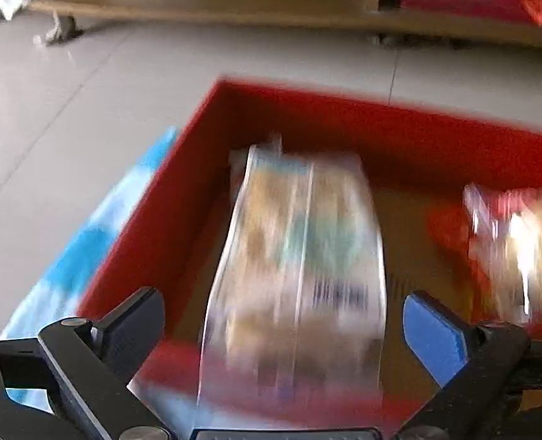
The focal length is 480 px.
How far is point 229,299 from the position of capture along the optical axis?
0.619ft

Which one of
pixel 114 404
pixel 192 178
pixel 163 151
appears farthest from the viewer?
pixel 163 151

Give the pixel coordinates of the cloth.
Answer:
(96,243)

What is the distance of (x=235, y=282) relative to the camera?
0.19m

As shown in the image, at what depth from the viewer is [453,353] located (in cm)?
10.2

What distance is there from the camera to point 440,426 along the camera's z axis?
6.4cm

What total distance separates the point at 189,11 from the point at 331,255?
0.72 m

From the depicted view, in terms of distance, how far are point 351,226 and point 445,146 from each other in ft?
0.34

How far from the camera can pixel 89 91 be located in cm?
86.3

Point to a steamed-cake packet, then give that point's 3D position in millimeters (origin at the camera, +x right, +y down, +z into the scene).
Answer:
[536,249], at (135, 17, 215)

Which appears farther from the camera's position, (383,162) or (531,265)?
(383,162)

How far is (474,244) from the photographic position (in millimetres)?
246

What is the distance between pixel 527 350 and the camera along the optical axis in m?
0.09

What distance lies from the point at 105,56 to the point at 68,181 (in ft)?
1.15

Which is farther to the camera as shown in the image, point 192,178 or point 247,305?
point 192,178

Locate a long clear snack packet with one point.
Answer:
[293, 261]

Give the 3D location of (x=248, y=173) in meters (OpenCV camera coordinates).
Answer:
(-0.012, -0.024, 0.245)

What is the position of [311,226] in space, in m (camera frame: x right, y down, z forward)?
(0.019, 0.003, 0.223)

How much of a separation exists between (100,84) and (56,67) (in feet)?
0.53

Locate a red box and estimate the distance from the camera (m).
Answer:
(415, 134), 0.282 m

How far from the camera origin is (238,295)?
19.0 cm
